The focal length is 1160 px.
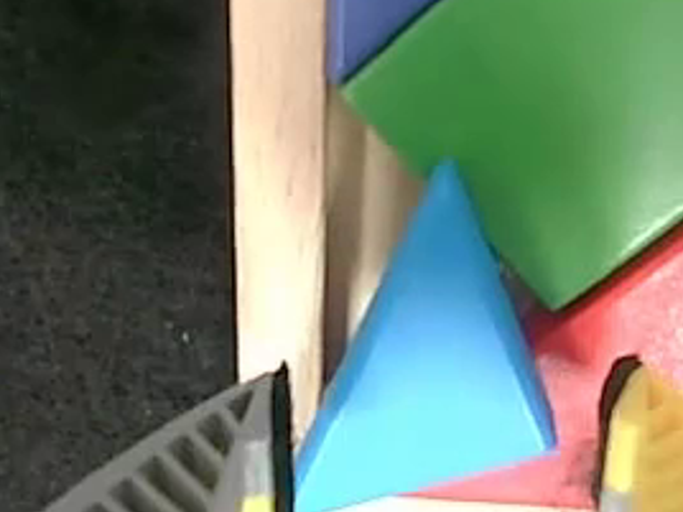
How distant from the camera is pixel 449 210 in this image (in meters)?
0.116

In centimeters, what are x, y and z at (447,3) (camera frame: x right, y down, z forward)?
(1.1, -2.5, 11.6)

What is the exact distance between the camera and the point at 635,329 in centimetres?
12.8

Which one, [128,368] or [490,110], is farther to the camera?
[128,368]

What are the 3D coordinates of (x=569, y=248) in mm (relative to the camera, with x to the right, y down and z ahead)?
(25, -1, 126)

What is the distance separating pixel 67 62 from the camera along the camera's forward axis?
12.5cm

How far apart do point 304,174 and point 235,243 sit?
0.54 inches

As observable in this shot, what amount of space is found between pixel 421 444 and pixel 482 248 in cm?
2.0

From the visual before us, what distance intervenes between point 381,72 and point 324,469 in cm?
4.1

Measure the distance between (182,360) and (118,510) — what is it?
40 mm

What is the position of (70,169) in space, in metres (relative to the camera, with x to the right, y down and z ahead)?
(-0.031, -0.010, 0.131)

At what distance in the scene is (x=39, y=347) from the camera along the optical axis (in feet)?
0.463

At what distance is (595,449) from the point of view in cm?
13.5

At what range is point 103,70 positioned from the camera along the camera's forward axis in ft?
0.411

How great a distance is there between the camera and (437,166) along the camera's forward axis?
12.2cm

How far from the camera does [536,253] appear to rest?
12.6 centimetres

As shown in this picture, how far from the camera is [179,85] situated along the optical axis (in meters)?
0.126

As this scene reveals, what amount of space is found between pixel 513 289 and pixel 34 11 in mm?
60

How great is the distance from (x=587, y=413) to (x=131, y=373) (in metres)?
0.055
